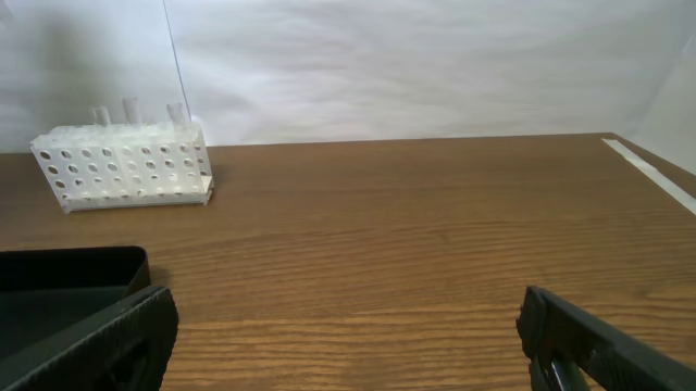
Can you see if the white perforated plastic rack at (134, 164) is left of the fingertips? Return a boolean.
True

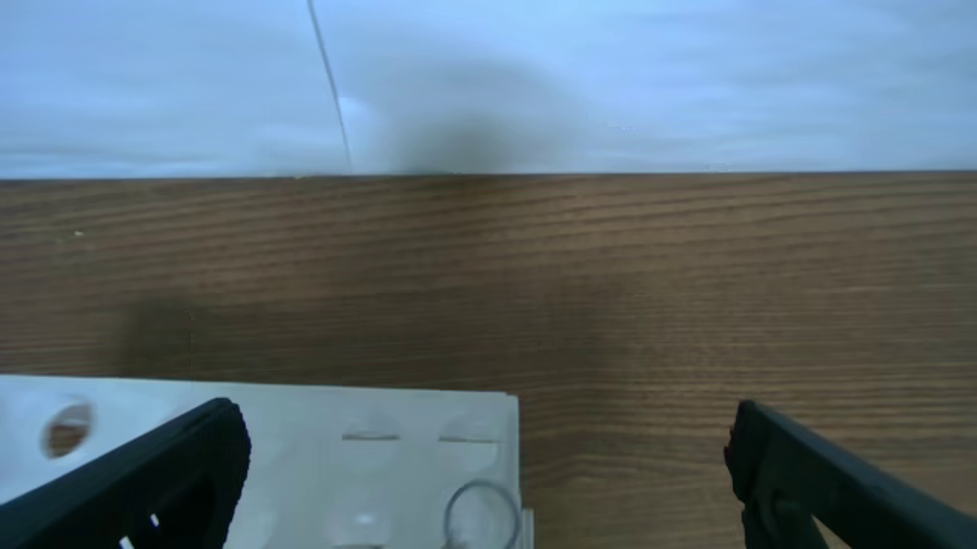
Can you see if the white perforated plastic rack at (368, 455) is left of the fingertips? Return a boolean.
True

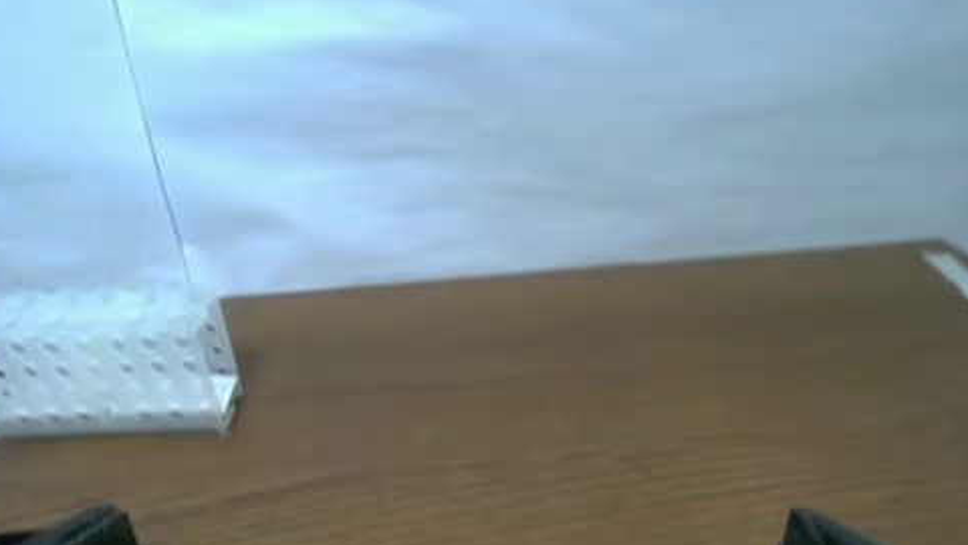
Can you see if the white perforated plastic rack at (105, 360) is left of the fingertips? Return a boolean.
True

